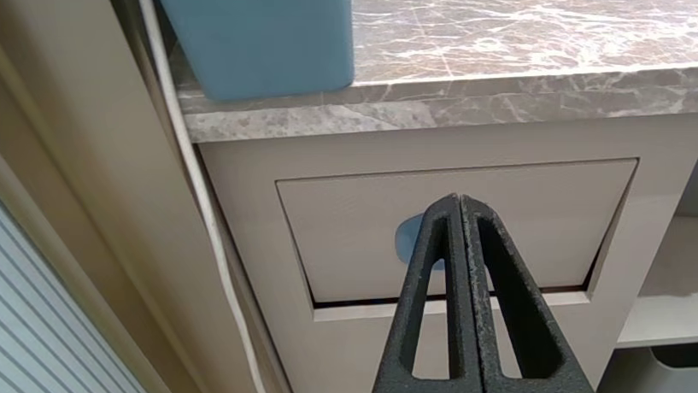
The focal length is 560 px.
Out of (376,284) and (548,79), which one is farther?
(376,284)

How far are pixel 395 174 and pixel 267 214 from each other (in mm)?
117

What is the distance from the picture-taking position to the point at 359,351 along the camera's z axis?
660mm

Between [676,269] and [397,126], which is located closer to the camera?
[397,126]

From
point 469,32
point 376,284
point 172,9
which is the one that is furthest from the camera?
point 376,284

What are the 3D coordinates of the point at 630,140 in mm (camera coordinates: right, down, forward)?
(226, -45, 429)

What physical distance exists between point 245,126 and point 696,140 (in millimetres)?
352

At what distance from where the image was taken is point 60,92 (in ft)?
1.144

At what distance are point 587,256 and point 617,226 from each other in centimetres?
5.9

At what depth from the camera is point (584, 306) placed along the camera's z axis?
0.588 m

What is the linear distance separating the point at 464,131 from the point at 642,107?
0.127 meters

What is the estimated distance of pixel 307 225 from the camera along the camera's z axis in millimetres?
513

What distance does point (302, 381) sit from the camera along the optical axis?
2.331 ft

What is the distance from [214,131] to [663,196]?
0.381 metres

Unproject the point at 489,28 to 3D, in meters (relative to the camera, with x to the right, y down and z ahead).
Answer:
(0.102, -0.121, 0.402)

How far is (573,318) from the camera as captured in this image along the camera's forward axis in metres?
0.603

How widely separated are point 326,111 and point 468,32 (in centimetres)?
12.0

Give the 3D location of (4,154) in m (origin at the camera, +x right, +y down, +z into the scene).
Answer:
(-0.193, -0.023, 0.340)

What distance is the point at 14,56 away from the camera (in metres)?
0.332

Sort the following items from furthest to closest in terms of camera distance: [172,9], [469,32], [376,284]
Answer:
[376,284] > [469,32] > [172,9]

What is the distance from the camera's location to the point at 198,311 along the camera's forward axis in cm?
51.6

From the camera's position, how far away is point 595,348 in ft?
2.121

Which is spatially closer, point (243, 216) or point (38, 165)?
point (38, 165)
